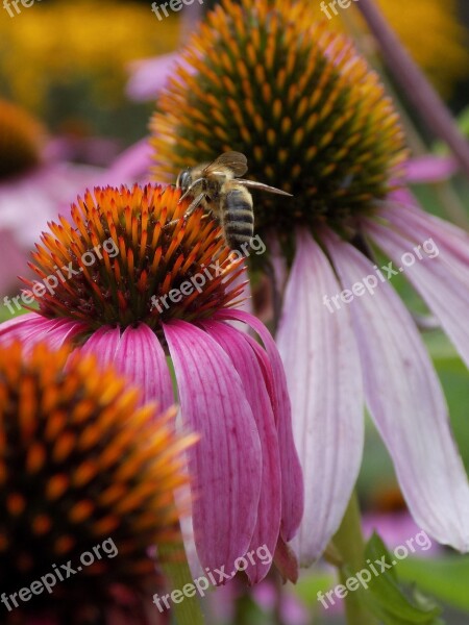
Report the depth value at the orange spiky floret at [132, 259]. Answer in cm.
21.0 centimetres

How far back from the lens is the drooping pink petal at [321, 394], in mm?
224 millimetres

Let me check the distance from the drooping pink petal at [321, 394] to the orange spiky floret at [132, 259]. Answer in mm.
37 millimetres

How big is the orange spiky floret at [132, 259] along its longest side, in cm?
3.1 centimetres

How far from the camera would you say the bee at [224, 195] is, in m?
0.236 metres

